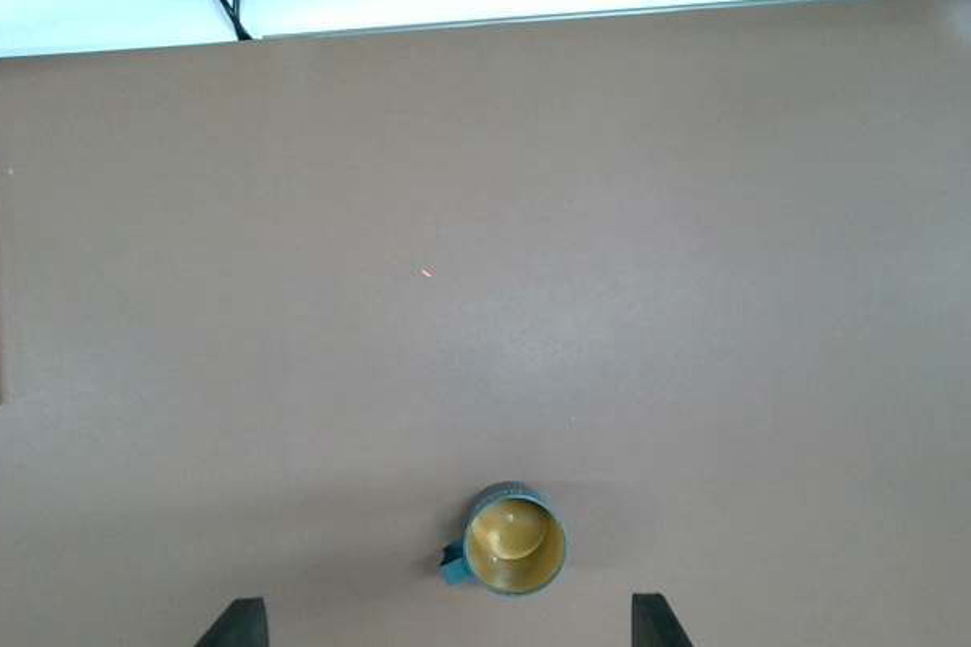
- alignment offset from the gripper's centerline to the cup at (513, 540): right: 0.04 m, then down: 0.13 m
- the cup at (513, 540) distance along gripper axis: 0.39 m
